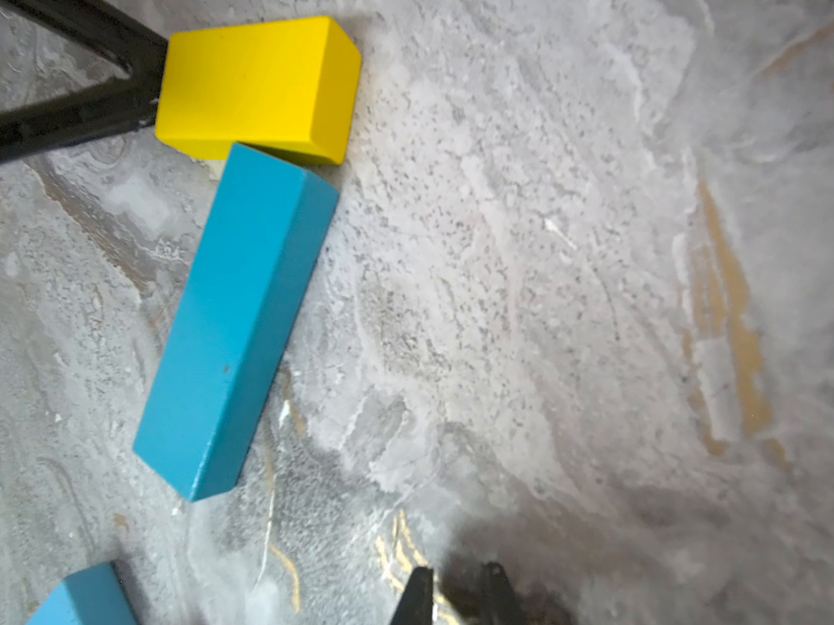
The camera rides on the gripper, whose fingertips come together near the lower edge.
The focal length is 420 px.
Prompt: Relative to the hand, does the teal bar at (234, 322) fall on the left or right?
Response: Left.

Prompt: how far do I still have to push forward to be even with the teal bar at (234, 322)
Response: 0.038 m from the fingertips.

